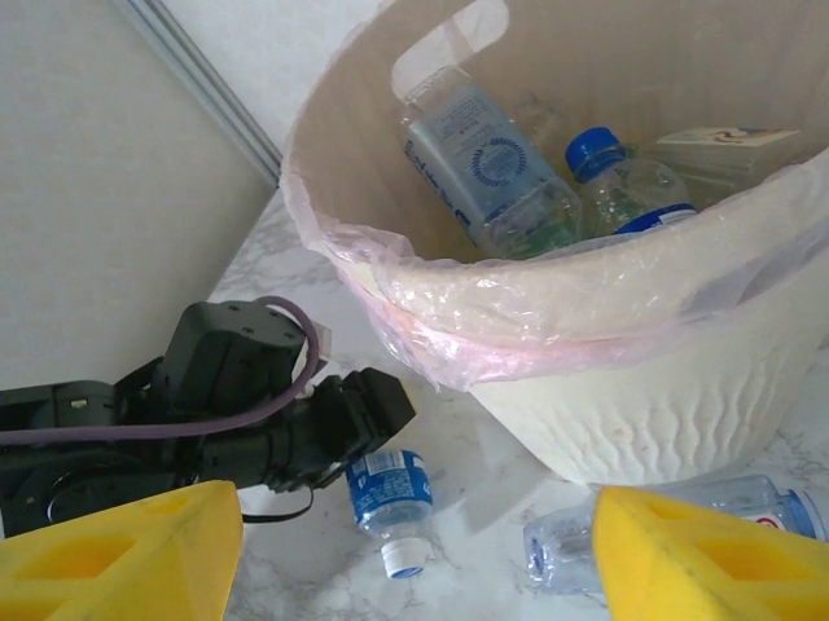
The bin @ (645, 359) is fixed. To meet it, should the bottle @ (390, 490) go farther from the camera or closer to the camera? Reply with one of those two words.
closer

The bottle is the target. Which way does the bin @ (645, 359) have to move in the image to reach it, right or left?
left

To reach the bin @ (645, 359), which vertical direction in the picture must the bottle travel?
up

